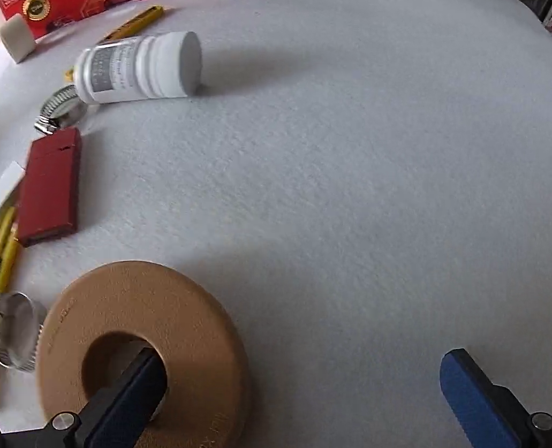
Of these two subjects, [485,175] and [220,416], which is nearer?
[220,416]

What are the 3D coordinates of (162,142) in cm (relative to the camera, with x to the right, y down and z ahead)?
(-5.9, -4.3, 16.2)

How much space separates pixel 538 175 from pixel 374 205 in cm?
11.3

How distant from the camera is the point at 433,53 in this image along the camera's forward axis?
0.199 meters

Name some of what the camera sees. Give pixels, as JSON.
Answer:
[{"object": "single tan ring", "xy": [201, 363]}]

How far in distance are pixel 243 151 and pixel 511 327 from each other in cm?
14.8

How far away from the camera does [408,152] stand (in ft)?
0.505

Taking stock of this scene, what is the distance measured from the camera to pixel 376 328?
115mm

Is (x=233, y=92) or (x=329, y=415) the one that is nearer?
(x=329, y=415)

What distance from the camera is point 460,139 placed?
6.25 inches

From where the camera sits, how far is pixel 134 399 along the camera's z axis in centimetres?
8.0

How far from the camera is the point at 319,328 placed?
11.6cm

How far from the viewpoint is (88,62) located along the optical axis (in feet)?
0.493

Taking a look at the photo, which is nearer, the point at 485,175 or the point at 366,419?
the point at 366,419

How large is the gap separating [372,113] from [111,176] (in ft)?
0.461

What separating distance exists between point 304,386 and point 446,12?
33.4 cm

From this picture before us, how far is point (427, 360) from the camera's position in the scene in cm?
10.8

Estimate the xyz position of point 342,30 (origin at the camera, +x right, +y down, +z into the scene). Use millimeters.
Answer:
(45, -144, 210)
